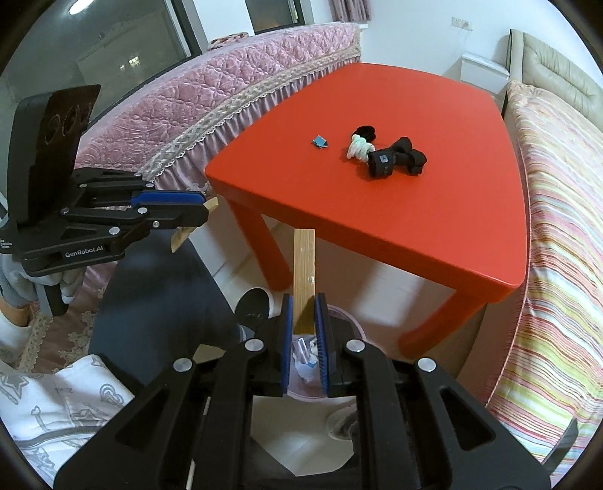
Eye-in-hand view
<question>If you numbered the shoe and the black socks located at column 396, row 156 from left to right, which would get number 1: the shoe or the black socks located at column 396, row 156? Answer in JSON.</question>
<answer>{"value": "the shoe"}</answer>
<question>Treated as a south-up map, would the black socks located at column 396, row 156 lie to the north of the shoe? Answer in JSON.</question>
<answer>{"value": "no"}</answer>
<question>If x increases rightward in the image, is the image x of the shoe minus the image x of the black socks located at column 396, row 156 negative or positive? Answer in JSON.</question>
<answer>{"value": "negative"}</answer>
<question>Compared with the packet located at column 319, row 141, does the shoe need the focus ring turned more toward minimum focus? Answer in JSON.</question>
<answer>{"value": "no"}</answer>
